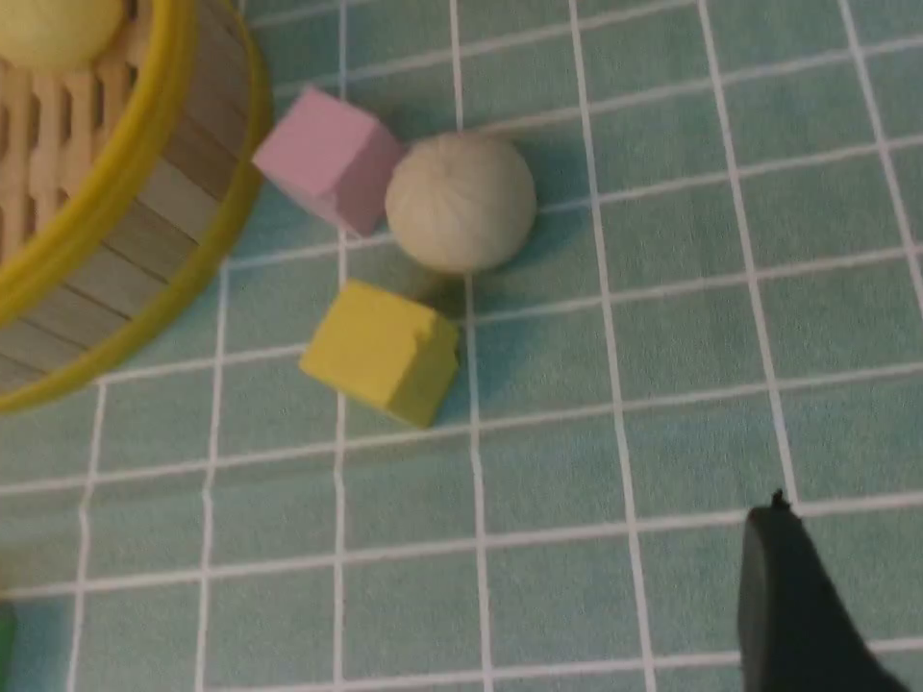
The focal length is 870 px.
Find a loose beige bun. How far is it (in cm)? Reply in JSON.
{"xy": [461, 202], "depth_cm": 28.3}
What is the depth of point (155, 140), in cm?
29.7
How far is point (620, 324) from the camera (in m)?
0.293
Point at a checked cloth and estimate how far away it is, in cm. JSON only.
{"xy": [856, 288], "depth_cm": 27.7}
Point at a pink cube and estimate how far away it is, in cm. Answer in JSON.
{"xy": [327, 158], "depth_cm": 30.5}
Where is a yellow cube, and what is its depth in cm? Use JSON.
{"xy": [383, 351], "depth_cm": 27.2}
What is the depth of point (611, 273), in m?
0.301
